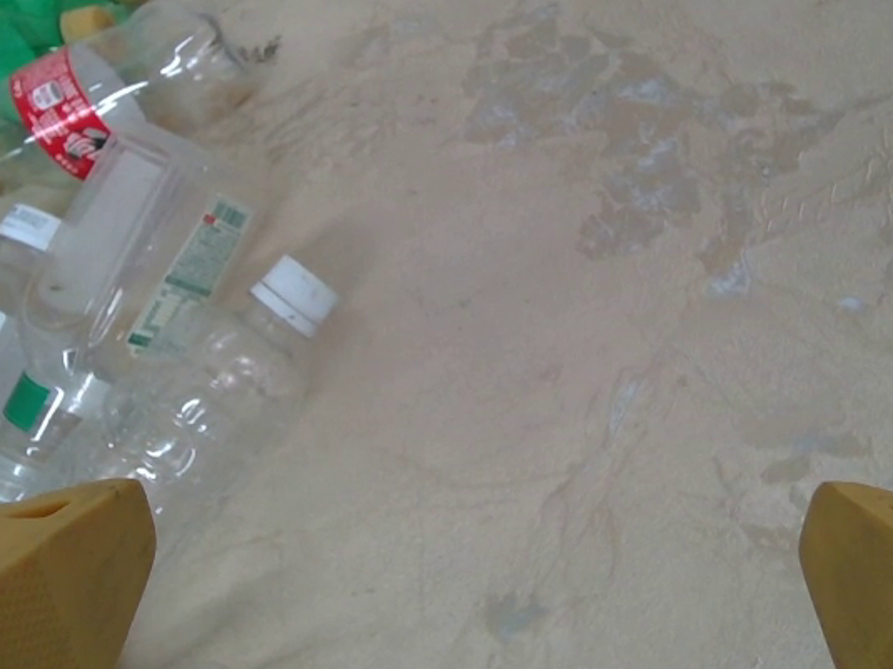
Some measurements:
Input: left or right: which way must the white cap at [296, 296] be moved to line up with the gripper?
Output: right
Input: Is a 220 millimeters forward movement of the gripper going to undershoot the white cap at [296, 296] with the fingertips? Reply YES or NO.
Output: NO
